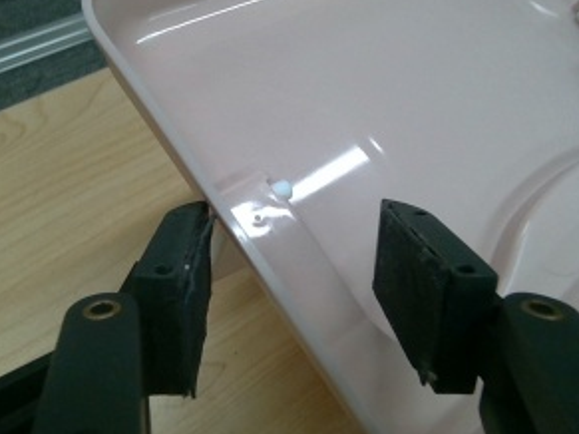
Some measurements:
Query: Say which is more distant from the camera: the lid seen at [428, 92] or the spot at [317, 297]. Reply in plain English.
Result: It's the lid seen at [428, 92].
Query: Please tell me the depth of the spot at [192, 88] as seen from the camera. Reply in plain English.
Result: 4.9 inches or so.
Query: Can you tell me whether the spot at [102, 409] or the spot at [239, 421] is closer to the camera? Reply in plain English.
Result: The spot at [102, 409] is closest.
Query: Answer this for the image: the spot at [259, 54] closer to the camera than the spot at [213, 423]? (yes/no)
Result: yes
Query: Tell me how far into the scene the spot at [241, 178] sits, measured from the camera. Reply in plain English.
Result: It's about 4.3 inches away.
